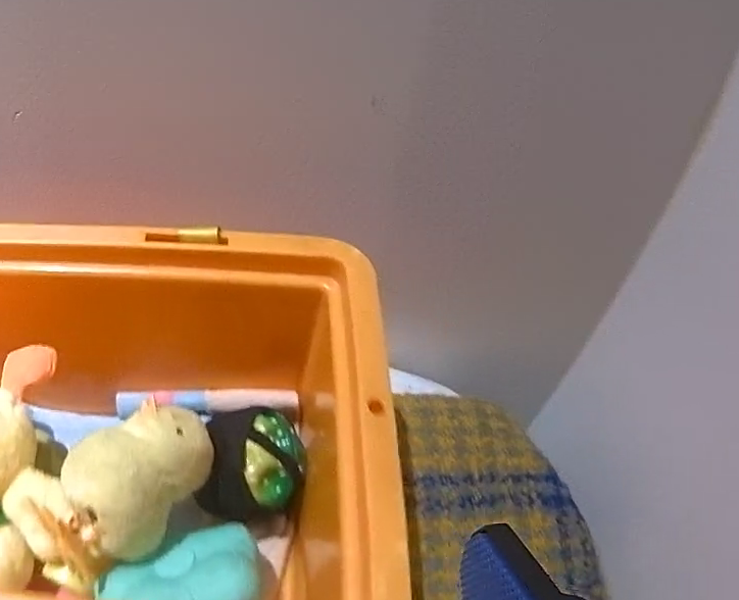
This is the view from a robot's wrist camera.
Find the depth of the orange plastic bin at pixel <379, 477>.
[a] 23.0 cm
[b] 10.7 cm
[a]
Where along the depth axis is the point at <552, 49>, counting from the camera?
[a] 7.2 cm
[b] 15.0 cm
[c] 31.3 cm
[c]
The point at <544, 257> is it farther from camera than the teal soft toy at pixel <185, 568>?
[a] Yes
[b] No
[a]
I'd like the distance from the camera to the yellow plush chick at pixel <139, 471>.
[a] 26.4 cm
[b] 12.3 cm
[a]
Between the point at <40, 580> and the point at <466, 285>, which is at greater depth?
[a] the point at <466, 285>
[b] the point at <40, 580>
[a]
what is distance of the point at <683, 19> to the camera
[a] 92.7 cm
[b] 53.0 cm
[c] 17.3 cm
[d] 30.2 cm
[d]
